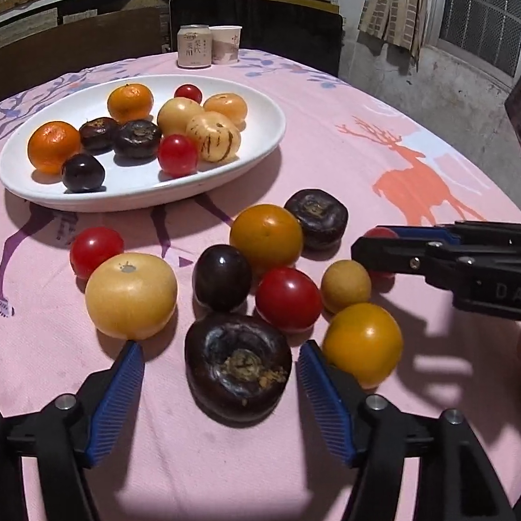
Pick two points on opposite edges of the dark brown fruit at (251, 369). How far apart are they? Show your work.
Physical size: about 4.1 cm
Edge pixels: (186, 369), (291, 369)
Size in pixels = 291 - 186 = 105 px
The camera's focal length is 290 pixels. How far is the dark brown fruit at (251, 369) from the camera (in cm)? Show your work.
Depth = focal length * physical size / size in pixels = 290 * 4.1 / 105 = 11.3 cm
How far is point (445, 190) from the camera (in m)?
0.231
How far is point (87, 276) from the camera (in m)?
0.136
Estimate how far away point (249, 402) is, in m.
0.100
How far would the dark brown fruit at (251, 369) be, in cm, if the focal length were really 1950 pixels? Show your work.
Depth = focal length * physical size / size in pixels = 1950 * 4.1 / 105 = 76.1 cm
